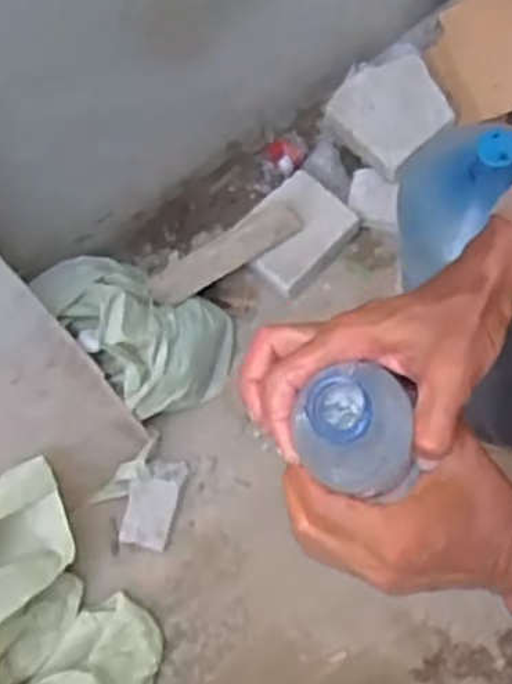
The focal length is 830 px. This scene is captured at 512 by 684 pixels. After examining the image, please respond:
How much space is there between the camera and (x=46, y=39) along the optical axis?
1.120 m

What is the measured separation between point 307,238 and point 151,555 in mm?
568

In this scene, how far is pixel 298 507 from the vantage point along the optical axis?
0.477m

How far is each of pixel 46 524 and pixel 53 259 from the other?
410mm

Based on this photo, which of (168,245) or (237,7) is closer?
(237,7)

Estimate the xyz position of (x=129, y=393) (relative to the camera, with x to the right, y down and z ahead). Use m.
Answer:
(-0.191, 0.072, 1.379)

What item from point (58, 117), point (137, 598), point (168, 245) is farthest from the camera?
point (168, 245)

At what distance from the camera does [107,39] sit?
46.51 inches

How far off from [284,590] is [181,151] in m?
0.742

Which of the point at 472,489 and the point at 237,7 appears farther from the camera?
the point at 237,7

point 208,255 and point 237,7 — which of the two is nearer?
point 237,7

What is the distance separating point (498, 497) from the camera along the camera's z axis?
0.476 metres

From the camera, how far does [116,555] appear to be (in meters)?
1.438

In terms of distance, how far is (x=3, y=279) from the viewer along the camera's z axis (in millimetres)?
1167

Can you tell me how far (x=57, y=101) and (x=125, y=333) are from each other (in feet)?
1.153

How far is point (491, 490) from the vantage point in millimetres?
476

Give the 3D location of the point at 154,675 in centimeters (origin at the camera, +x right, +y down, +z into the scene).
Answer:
(-13.6, 46.6, 135.4)

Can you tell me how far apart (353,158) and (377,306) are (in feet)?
3.779

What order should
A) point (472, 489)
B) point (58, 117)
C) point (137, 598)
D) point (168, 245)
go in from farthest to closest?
point (168, 245) → point (137, 598) → point (58, 117) → point (472, 489)

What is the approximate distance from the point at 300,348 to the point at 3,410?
0.912 metres

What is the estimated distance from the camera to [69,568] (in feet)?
4.616

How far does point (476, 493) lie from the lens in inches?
18.72

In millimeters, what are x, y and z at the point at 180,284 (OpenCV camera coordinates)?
(-124, -102, 1443)
